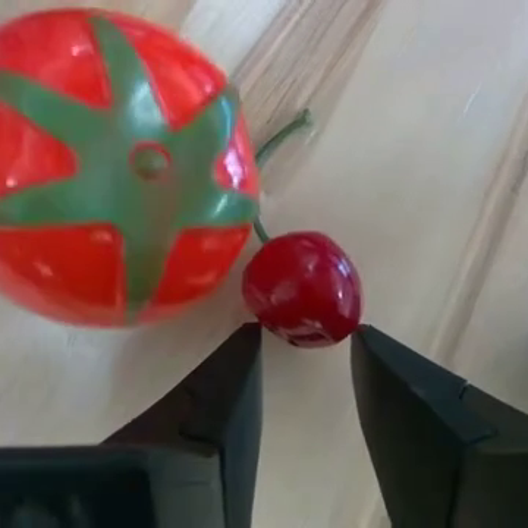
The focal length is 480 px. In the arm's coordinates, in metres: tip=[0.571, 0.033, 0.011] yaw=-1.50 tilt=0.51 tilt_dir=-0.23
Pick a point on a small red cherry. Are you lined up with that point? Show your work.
Small red cherry: pixel (304, 288)
Going straight down, the gripper lands at: (320, 343)
Offset right in the image ≈ -0.005 m
Offset up in the image ≈ 0.012 m
Image right, in the arm's axes = (cos(yaw), sin(yaw)) = (cos(-1.50), sin(-1.50)) = (0.071, -0.997)
Image up, in the arm's axes = (-sin(yaw), cos(yaw)) = (0.997, 0.071)
Move = offset right × image right + offset up × image up = -0.005 × (0.071, -0.997) + 0.012 × (0.997, 0.071) = (0.012, 0.006) m
New position = tip + move = (0.571, 0.033) + (0.012, 0.006) = (0.583, 0.039) m
Distance to move = √(0.012² + 0.006²) = 0.013 m
Lined up (within 0.02 m)? 0.013 < 0.02, so yes
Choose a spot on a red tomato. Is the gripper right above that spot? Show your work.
Red tomato: pixel (93, 165)
Going straight down, the gripper lands at: (320, 343)
Offset right in the image ≈ -0.045 m
Offset up in the image ≈ 0.029 m
Image right, in the arm's axes = (cos(yaw), sin(yaw)) = (cos(-1.50), sin(-1.50)) = (0.071, -0.997)
Image up, in the arm's axes = (-sin(yaw), cos(yaw)) = (0.997, 0.071)
Move = offset right × image right + offset up × image up = -0.045 × (0.071, -0.997) + 0.029 × (0.997, 0.071) = (0.026, 0.047) m
New position = tip + move = (0.571, 0.033) + (0.026, 0.047) = (0.597, 0.080) m
Distance to move = √(0.026² + 0.047²) = 0.054 m
Lined up (within 0.02 m)? 0.054 ≥ 0.02, so no
